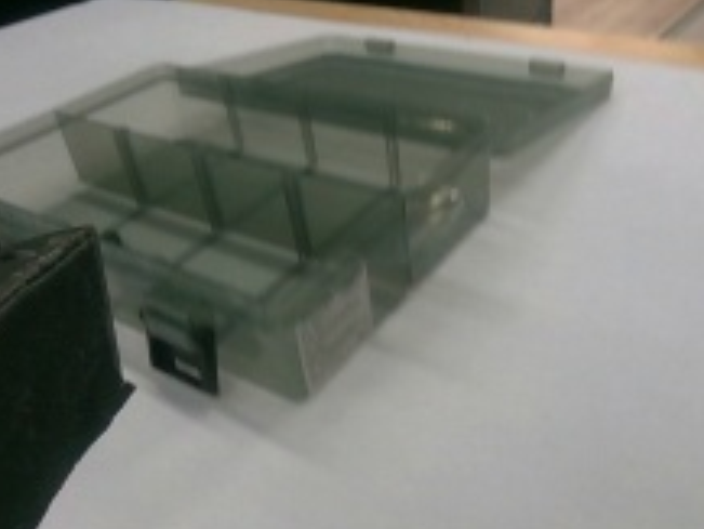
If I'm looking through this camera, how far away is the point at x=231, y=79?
35.3 cm
